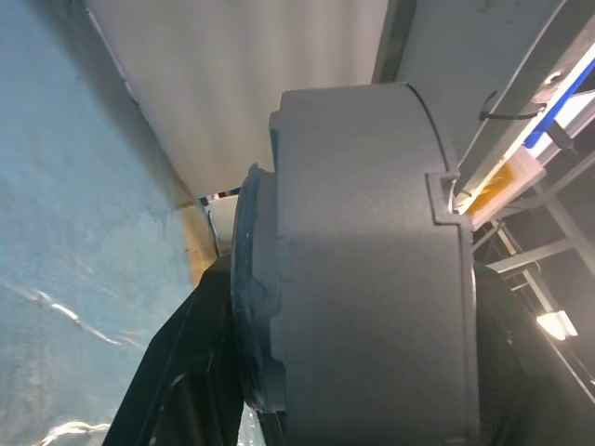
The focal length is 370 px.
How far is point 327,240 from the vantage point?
6.1cm

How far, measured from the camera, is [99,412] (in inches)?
8.06

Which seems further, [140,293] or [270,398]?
[140,293]

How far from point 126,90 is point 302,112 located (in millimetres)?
652

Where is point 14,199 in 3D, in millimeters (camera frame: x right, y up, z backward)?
(-152, 17, -191)

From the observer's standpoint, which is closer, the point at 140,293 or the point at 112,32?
the point at 140,293

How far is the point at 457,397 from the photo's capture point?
0.194ft

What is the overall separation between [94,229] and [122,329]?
80mm

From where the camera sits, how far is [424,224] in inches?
2.41

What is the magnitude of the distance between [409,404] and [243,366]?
31 mm

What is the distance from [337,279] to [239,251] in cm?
2.1

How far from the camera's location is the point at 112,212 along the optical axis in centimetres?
33.8

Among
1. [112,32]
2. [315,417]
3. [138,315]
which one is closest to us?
[315,417]

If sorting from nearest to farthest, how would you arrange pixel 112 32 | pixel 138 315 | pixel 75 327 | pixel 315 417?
1. pixel 315 417
2. pixel 75 327
3. pixel 138 315
4. pixel 112 32

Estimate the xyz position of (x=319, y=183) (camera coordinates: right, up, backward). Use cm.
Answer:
(0.4, 0.8, -6.4)

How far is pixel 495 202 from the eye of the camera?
661 millimetres

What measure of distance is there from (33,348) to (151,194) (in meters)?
0.380

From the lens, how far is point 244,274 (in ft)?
0.226

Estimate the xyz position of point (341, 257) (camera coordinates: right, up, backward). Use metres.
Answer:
(0.007, -0.005, -0.060)

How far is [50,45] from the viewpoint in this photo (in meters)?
0.316

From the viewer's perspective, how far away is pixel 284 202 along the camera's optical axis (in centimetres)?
6.3

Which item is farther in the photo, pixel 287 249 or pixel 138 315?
pixel 138 315
